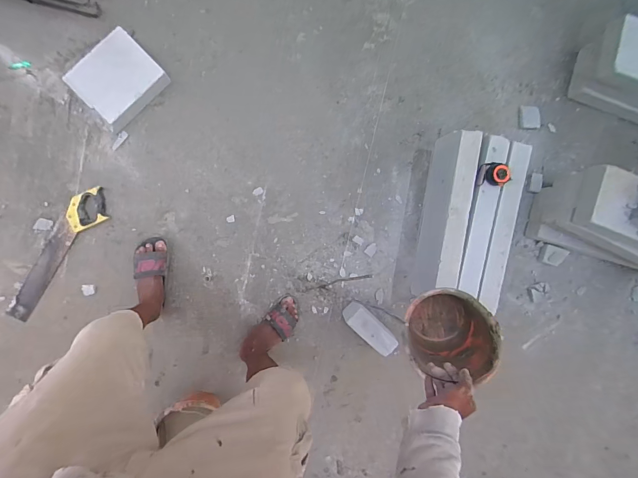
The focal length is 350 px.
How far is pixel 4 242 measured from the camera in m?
1.189

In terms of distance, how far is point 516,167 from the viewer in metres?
1.179

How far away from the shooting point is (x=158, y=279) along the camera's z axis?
1.146 m

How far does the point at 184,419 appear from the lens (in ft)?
3.495

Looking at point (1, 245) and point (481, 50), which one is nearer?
point (1, 245)

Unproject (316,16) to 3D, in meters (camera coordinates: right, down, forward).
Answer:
(-0.008, -0.806, 1.271)

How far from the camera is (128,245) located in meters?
1.220

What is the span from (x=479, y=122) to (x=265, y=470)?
1.385 metres

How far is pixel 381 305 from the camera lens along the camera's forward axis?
135.9 centimetres

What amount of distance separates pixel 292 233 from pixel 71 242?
758mm

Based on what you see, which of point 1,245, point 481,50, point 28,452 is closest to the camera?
point 28,452

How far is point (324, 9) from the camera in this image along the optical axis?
4.157 feet

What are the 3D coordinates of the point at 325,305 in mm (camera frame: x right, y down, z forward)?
(24, 252, 1326)

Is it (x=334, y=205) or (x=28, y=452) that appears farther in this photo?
(x=334, y=205)

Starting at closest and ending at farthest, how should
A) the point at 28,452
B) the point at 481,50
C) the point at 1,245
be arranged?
the point at 28,452
the point at 1,245
the point at 481,50

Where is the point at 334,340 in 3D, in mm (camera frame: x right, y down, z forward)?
(61, 388, 1341)

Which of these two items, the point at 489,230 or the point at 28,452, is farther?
the point at 489,230

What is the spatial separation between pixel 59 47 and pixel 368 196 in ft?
3.873

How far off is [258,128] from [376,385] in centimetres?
106.2

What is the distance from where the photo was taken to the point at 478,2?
4.351 feet

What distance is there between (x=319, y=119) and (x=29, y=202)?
1039 millimetres

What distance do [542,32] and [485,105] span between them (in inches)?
13.61

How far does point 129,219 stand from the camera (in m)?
1.221
